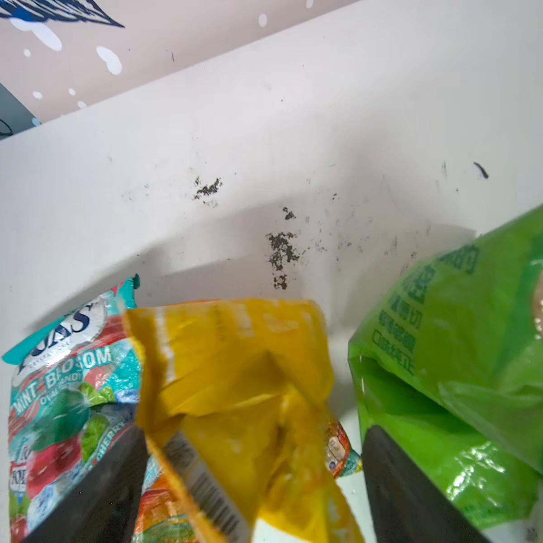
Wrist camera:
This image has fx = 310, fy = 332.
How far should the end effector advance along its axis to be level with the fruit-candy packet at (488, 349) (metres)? 0.02 m in the pointing direction.
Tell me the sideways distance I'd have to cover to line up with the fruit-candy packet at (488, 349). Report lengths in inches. Estimate: 3 in right.
